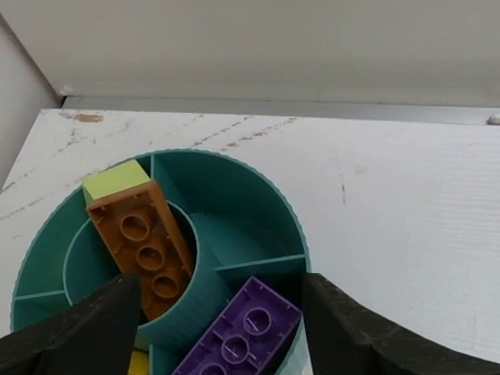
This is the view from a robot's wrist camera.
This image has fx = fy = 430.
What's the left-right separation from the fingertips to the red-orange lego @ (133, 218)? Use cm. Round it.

4 centimeters left

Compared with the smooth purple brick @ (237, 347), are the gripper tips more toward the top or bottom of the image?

Top

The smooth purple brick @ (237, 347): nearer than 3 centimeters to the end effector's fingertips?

No

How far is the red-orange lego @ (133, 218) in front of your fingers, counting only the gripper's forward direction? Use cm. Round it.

Approximately 4 centimeters

